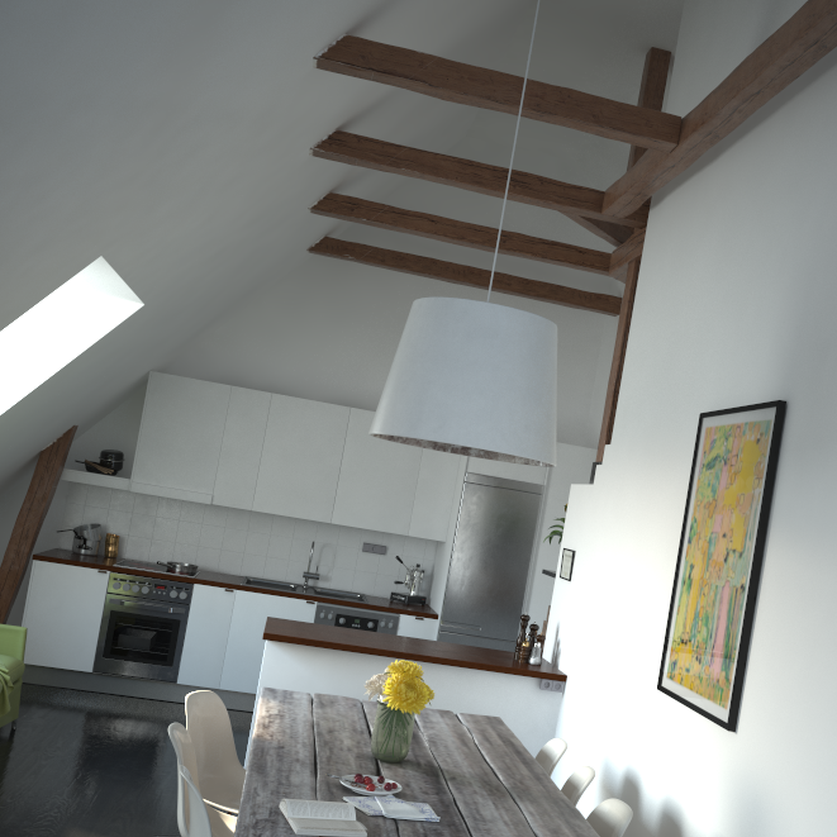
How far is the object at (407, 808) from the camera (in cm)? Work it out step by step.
Endpoints: (379, 805), (438, 816)
Actual size: about 18.6 cm
Size in pixels = sqrt((438 - 379)^2 + (816 - 805)^2) = 60 px
Focal length: about 1120 px
Depth = focal length * actual size / size in pixels = 1120 * 18.6 / 60 = 347.2 cm
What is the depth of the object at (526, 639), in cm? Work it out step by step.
Endpoints: (527, 614), (517, 661)
Actual size: about 28.1 cm
Size in pixels = sqrt((527 - 517)^2 + (661 - 614)^2) = 48 px
Depth = focal length * actual size / size in pixels = 1120 * 28.1 / 48 = 655.7 cm
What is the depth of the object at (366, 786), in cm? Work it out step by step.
Endpoints: (339, 781), (402, 787)
Actual size: about 20.6 cm
Size in pixels = sqrt((402 - 339)^2 + (787 - 781)^2) = 63 px
Depth = focal length * actual size / size in pixels = 1120 * 20.6 / 63 = 366.2 cm
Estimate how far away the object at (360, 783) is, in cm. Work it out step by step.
Endpoints: (330, 777), (390, 786)
Actual size: about 19.7 cm
Size in pixels = sqrt((390 - 330)^2 + (786 - 777)^2) = 61 px
Depth = focal length * actual size / size in pixels = 1120 * 19.7 / 61 = 361.7 cm
